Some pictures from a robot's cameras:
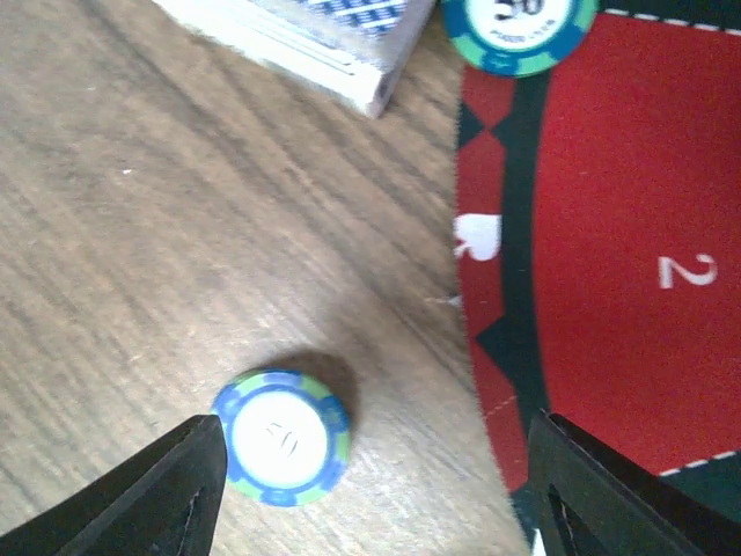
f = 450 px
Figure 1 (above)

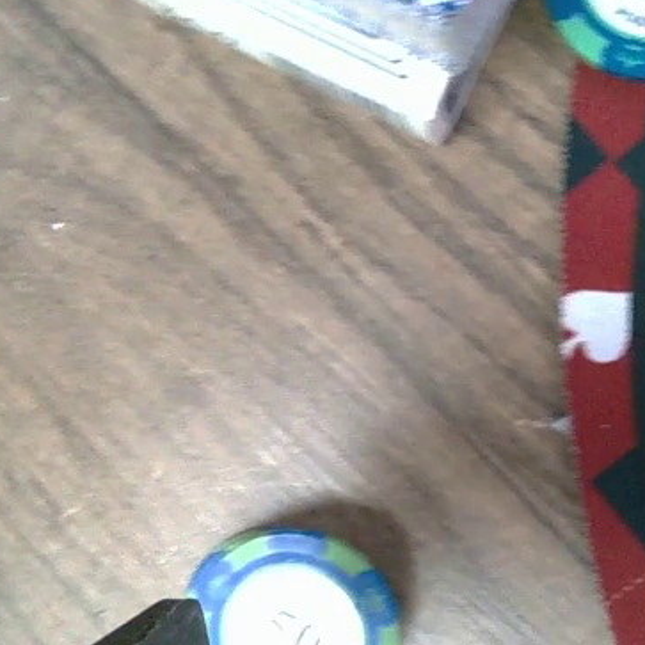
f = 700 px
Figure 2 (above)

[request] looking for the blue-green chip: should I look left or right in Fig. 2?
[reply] Right.
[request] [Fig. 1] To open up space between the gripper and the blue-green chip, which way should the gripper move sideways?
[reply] Left.
